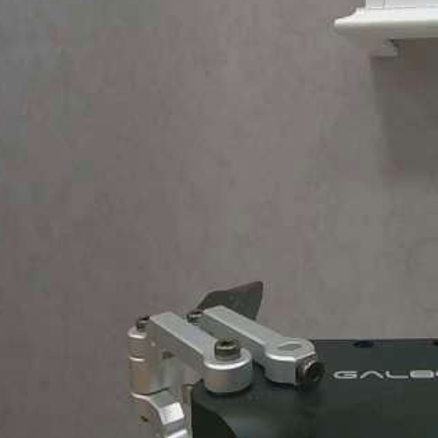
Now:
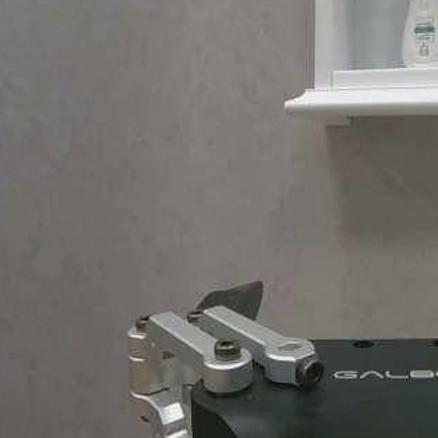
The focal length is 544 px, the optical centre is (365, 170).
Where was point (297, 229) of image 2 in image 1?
[338, 165]
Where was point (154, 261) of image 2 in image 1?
[189, 198]
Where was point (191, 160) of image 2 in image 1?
[228, 93]
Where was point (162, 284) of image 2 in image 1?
[197, 222]
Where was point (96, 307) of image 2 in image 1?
[129, 244]
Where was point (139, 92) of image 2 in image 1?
[173, 22]
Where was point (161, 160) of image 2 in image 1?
[196, 93]
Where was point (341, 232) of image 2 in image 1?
[385, 168]
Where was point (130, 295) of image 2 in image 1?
[164, 233]
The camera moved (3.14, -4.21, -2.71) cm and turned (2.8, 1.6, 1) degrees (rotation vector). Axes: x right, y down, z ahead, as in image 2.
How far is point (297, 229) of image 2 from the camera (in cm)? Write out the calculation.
Match in image 1: (338, 165)
Lens distortion: small
With the camera's turn undone = (338, 165) rotated by (-2.8, -1.6, -1) degrees = (323, 192)
Shift in y = 192 - 229 = -37 px
Pixels from centre = 192 - 170 = 22 px
Depth = (focal length * move down - pixels from centre * move ahead) / shift = (544 * (-4.21) - 22 * (-2.71)) / (-37) = (-2290.24 - (-59.62)) / (-37) = -2230.62 / (-37) = 60.3 cm
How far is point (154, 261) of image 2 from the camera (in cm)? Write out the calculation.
Match in image 1: (189, 198)
Lens distortion: small
With the camera's turn undone = (189, 198) rotated by (-2.8, -1.6, -1) degrees = (172, 228)
Shift in y = 228 - 261 = -33 px
Pixels from centre = 228 - 170 = 58 px
Depth = (focal length * move down - pixels from centre * move ahead) / shift = (544 * (-4.21) - 58 * (-2.71)) / (-33) = (-2290.24 - (-157.18)) / (-33) = -2133.06 / (-33) = 64.6 cm
